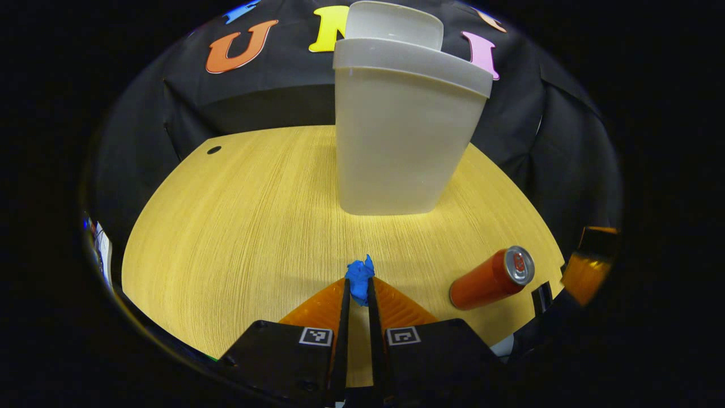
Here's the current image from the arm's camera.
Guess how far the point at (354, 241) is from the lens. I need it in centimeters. 23.0cm
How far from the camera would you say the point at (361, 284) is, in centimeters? 13.9cm
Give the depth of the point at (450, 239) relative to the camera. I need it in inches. 9.5in
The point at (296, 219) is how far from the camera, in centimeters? 24.6cm
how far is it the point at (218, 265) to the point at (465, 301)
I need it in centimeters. 30.8cm
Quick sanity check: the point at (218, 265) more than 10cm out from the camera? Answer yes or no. yes
